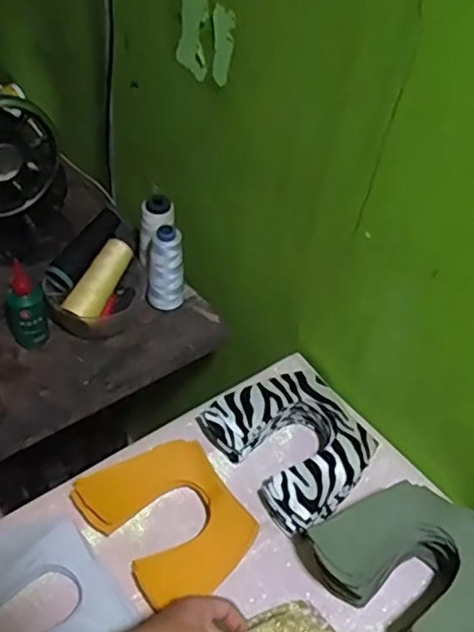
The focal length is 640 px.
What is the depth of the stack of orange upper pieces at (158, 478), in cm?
60.4
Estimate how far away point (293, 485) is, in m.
0.642
